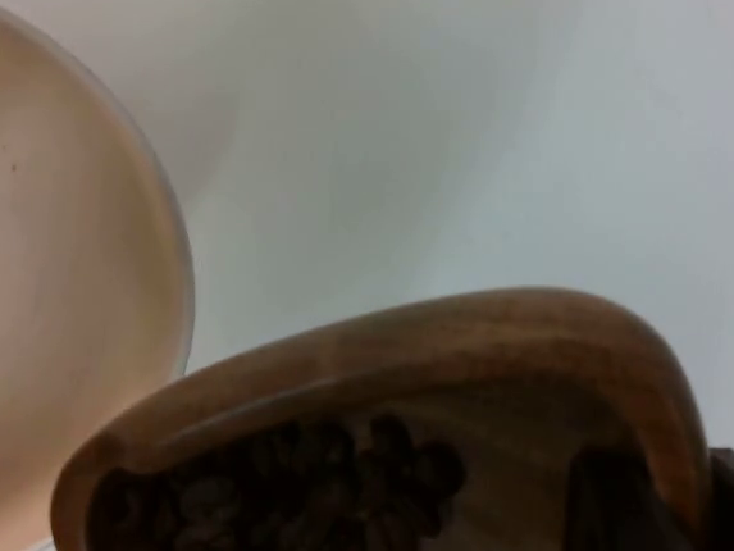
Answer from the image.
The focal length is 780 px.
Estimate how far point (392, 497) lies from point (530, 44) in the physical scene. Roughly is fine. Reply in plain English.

Looks like 31 centimetres.

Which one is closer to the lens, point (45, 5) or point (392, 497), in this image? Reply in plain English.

I'd say point (392, 497).

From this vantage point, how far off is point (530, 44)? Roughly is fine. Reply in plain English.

Close to 38 centimetres.

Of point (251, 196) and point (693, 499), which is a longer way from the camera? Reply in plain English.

My answer is point (251, 196).

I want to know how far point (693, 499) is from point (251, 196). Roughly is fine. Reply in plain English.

About 26 centimetres, straight-line.

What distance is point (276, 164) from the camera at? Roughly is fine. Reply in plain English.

The depth is 34 centimetres.

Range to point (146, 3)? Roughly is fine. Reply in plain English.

It's about 33 centimetres away.

